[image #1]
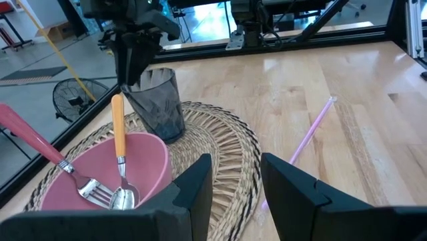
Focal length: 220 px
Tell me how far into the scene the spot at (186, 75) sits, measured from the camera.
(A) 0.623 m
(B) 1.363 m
A
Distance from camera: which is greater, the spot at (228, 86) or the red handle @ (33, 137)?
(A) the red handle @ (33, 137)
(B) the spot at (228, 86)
B
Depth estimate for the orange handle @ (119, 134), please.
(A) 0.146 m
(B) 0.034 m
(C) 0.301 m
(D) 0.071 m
C
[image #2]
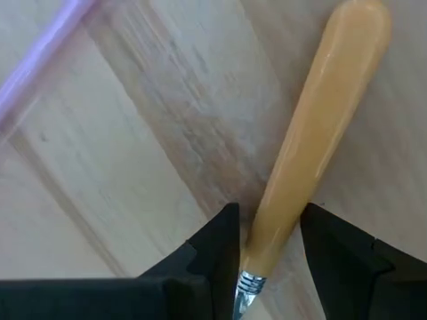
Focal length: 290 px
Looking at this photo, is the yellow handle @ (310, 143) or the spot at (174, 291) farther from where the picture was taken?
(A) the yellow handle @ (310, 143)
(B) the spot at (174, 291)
A
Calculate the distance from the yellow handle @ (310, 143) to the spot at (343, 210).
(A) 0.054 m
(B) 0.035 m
B
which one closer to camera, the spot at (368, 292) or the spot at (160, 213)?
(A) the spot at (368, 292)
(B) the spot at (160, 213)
A
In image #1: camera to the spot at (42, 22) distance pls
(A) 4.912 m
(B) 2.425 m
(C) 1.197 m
A
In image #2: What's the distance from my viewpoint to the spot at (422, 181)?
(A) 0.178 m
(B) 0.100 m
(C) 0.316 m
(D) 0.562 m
B
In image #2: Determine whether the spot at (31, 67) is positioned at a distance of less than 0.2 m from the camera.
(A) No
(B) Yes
B
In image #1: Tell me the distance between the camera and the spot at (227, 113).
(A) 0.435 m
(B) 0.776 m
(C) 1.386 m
A
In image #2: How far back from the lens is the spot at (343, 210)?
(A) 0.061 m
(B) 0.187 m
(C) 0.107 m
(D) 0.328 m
C
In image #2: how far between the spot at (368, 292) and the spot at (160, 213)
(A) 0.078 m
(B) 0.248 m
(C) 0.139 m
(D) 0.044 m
A
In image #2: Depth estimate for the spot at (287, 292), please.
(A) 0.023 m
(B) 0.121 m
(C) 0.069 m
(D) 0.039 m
B
